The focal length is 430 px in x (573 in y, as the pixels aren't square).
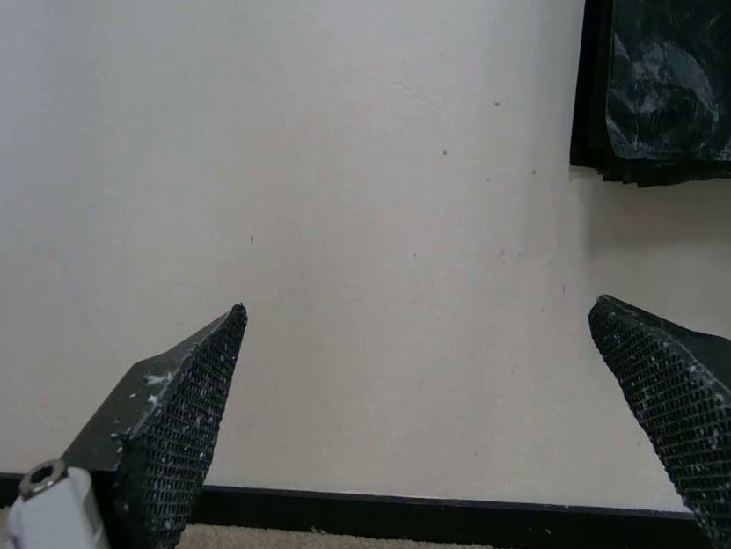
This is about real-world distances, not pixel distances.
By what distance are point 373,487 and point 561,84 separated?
1.578 feet

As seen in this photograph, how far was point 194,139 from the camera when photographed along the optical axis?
576mm

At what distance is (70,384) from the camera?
688mm

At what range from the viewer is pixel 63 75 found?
0.59 metres

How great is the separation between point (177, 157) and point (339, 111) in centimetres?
22.8

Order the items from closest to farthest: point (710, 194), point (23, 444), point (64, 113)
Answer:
point (710, 194)
point (64, 113)
point (23, 444)

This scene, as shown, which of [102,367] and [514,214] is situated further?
[102,367]

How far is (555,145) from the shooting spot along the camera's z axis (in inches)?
19.74

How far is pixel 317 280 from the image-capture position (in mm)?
585

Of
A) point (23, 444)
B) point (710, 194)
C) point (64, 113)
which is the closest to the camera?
point (710, 194)

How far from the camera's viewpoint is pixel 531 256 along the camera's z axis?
531mm

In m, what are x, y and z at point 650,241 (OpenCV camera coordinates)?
(0.347, -0.030, 0.503)

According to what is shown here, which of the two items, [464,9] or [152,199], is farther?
[152,199]

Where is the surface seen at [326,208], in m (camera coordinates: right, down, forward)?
(-0.050, -0.064, 0.564)

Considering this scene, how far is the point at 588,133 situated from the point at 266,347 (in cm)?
46.6

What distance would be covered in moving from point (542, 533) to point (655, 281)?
11.90 inches

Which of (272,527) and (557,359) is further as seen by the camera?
(272,527)

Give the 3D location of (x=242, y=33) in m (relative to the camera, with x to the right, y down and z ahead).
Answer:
(-0.153, -0.225, 0.539)

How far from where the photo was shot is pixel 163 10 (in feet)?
1.80

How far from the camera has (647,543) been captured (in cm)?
56.6

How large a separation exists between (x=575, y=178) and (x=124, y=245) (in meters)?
0.61

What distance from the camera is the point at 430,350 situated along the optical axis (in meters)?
0.58

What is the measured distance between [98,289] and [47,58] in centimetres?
24.3
